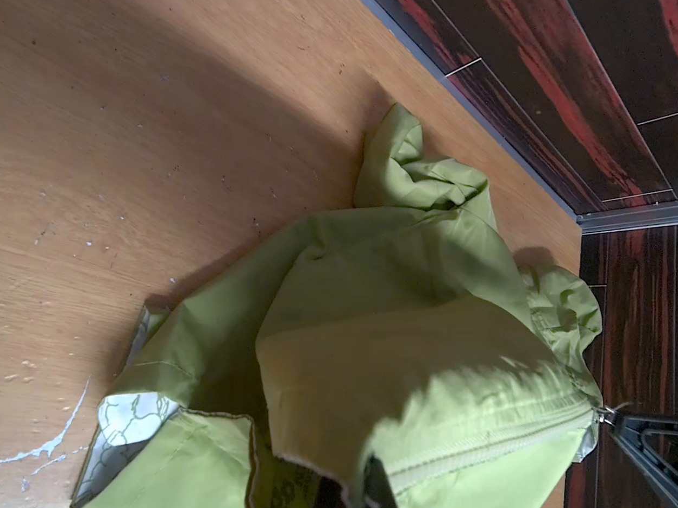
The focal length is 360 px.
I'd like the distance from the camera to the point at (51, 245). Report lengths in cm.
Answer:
23.5 cm
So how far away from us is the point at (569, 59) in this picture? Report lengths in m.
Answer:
0.457 m
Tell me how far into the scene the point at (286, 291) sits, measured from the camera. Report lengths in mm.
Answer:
293 mm
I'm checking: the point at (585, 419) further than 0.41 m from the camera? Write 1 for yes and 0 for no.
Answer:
0
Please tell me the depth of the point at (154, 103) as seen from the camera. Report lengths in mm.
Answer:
280 mm
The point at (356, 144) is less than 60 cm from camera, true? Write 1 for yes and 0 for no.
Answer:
1
